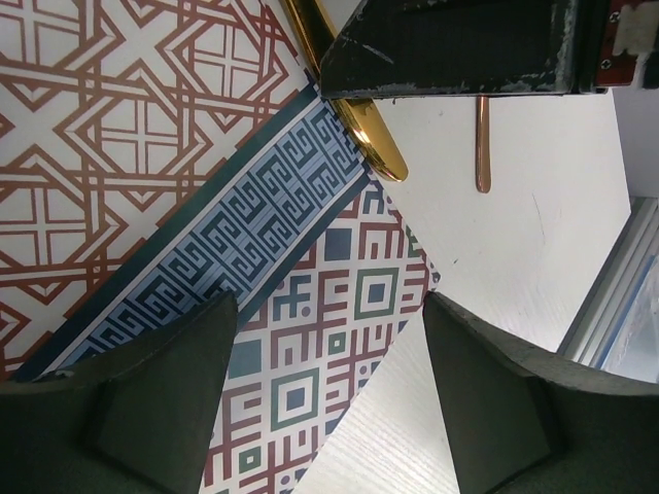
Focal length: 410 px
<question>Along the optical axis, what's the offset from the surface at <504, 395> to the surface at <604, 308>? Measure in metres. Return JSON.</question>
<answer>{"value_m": 0.324}</answer>
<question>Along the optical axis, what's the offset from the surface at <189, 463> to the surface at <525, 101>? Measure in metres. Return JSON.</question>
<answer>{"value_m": 0.145}</answer>
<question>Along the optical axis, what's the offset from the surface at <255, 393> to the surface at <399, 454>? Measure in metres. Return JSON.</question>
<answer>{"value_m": 0.071}</answer>
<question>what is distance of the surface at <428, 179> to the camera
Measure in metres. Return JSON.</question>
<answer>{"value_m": 0.207}</answer>
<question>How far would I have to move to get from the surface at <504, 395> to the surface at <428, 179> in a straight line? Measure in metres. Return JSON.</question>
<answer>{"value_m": 0.144}</answer>
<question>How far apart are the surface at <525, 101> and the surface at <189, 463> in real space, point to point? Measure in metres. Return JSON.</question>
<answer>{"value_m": 0.261}</answer>
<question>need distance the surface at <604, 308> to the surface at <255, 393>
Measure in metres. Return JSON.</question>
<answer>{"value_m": 0.389}</answer>
